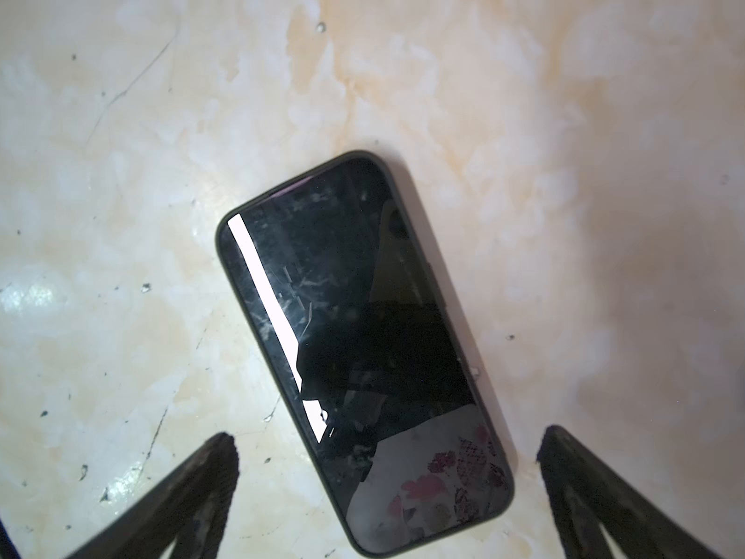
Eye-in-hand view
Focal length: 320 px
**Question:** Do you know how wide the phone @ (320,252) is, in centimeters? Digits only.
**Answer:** 7.3

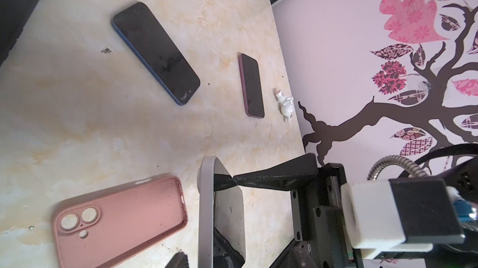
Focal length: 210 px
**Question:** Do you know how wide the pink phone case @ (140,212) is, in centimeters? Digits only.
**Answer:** 8.1

